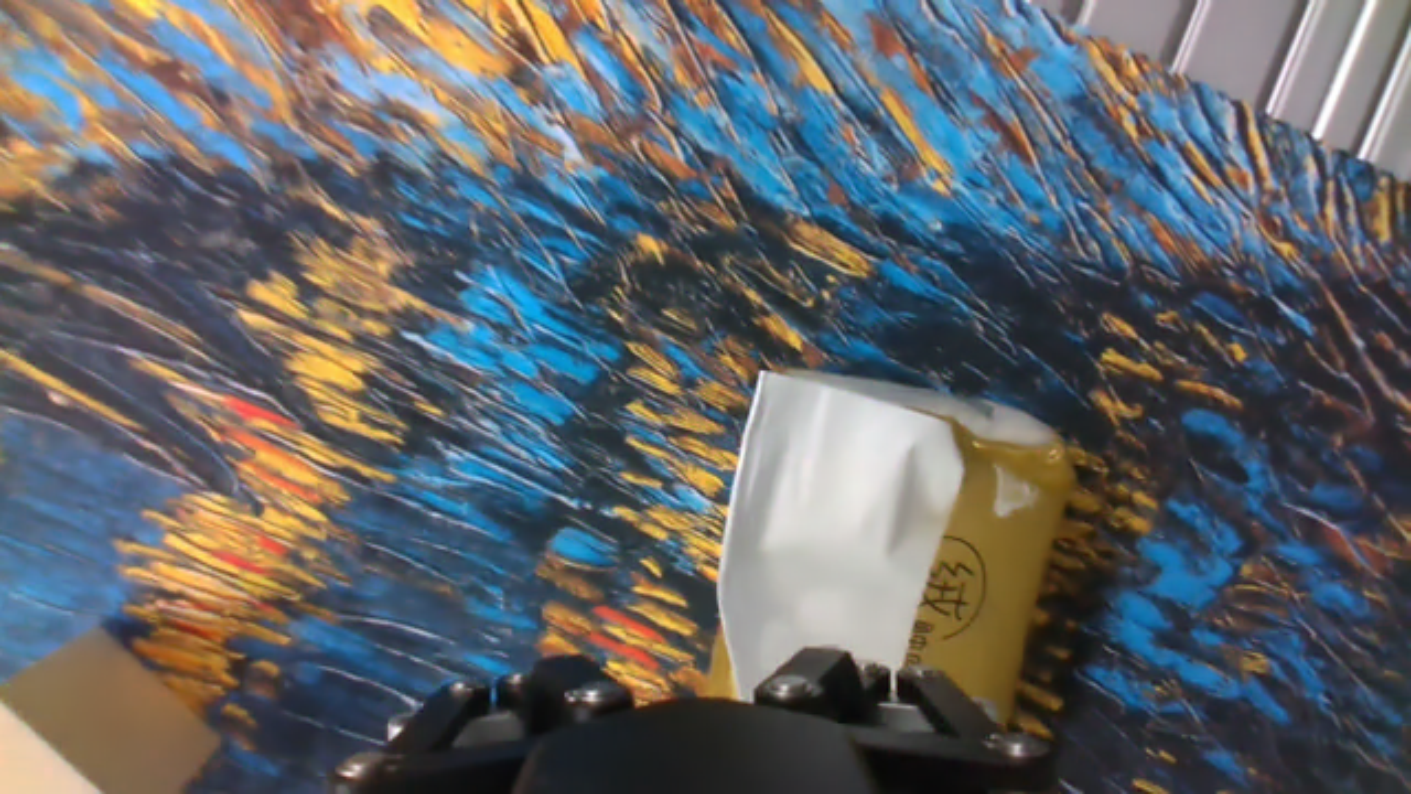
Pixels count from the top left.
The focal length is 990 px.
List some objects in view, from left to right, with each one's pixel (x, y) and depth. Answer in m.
- cardboard box: [89, 717], 0.302 m
- yellow and white packet: [869, 519], 0.284 m

